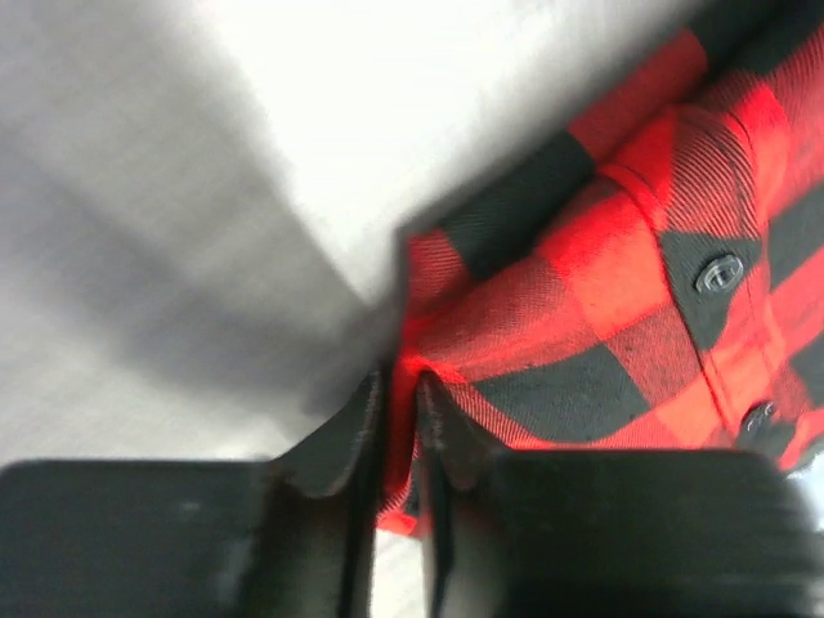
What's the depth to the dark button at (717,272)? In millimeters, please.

138 millimeters.

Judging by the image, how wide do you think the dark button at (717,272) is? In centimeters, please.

1.5 centimeters.

